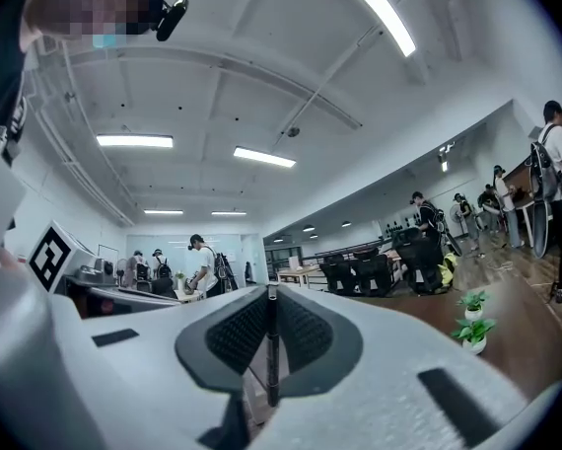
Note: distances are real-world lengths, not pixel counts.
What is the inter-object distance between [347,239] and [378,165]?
3.607 m

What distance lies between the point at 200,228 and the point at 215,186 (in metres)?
1.900

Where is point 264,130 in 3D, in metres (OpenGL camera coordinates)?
(-0.334, 2.035, -2.847)

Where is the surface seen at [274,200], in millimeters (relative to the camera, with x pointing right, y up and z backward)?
(-255, 976, -5939)

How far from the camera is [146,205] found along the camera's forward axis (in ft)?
14.973

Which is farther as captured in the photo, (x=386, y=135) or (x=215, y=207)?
(x=215, y=207)

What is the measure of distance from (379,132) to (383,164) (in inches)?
26.18

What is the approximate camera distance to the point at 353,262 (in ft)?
6.863

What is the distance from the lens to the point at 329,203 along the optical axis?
3659 millimetres

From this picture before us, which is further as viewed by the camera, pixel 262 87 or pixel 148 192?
pixel 148 192

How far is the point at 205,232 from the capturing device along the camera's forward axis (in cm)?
550.4

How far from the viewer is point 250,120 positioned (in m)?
2.527

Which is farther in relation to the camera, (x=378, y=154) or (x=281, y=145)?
(x=281, y=145)

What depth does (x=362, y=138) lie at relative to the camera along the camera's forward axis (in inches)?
106.08

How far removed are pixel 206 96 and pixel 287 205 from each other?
158.38 inches

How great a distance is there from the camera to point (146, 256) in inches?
167.78

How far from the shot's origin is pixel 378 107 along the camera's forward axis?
2.187m
